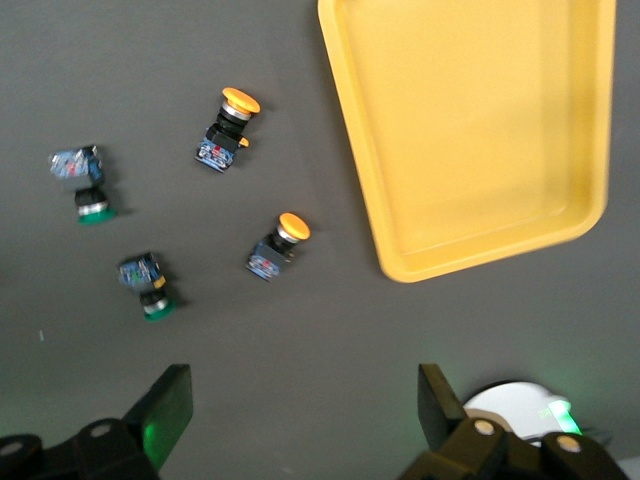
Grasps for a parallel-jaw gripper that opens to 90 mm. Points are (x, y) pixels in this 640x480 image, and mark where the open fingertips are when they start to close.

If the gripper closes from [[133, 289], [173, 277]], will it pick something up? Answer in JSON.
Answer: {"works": true}

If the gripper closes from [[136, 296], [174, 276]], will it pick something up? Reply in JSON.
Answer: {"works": true}

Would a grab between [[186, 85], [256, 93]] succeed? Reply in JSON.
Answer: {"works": false, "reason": "slips"}

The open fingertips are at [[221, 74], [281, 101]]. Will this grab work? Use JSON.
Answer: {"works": false, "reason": "slips"}

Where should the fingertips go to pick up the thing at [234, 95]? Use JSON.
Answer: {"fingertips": [[203, 115], [258, 146]]}

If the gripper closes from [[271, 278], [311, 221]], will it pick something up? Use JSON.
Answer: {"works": true}

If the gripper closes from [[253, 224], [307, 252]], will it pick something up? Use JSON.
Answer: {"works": true}

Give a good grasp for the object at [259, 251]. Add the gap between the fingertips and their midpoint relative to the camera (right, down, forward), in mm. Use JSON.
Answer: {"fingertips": [[257, 228], [298, 257]], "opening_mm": 60, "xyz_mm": [-52, 2, 454]}

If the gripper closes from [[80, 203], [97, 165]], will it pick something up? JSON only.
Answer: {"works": false, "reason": "finger_hits_object"}

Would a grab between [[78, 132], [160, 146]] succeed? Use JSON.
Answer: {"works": false, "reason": "misses"}

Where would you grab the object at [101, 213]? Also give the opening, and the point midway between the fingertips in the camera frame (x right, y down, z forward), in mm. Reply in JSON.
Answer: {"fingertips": [[48, 183], [126, 184]], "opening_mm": 81, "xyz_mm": [-252, -62, 411]}

